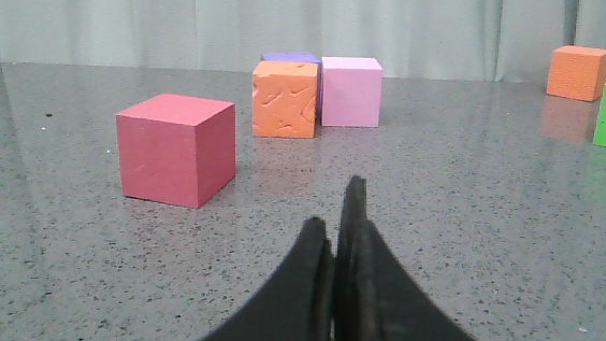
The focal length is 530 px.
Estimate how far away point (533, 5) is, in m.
0.747
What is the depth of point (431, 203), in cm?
38.5
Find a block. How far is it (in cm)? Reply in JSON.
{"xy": [175, 138], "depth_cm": 35.2}
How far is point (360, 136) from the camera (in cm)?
52.6
